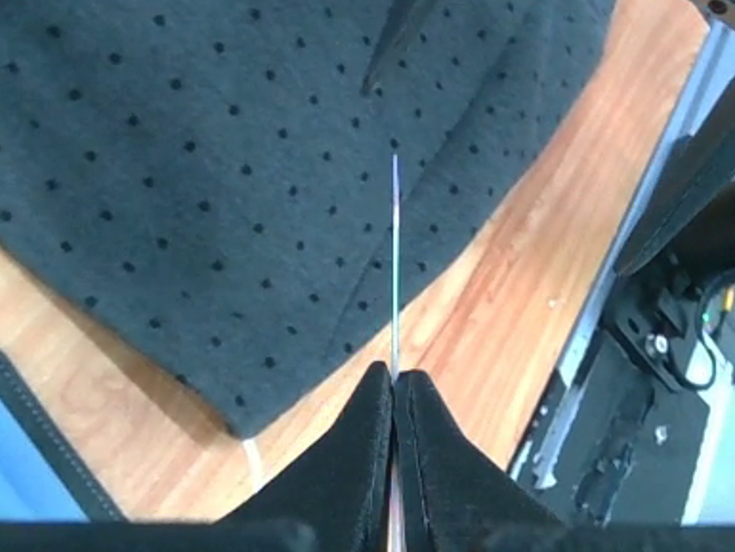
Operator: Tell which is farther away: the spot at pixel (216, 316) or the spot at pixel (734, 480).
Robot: spot at pixel (734, 480)
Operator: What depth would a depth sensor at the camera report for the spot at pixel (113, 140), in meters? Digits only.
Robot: 0.311
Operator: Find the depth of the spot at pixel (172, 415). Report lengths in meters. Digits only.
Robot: 0.303
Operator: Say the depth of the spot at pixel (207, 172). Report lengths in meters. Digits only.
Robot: 0.314
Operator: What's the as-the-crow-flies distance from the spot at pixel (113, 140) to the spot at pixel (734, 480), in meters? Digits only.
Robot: 0.416
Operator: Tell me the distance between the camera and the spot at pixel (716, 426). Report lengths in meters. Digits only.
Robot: 0.508
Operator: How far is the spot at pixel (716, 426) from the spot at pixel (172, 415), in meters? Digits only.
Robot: 0.358
